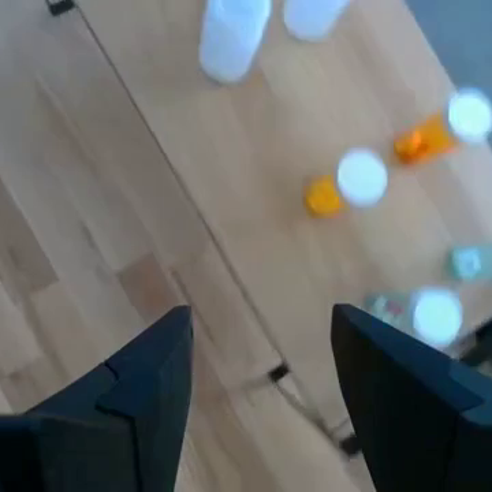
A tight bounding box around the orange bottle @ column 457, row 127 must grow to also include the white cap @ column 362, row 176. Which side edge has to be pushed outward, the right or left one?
left

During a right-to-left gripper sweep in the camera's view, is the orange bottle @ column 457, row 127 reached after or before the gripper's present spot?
before

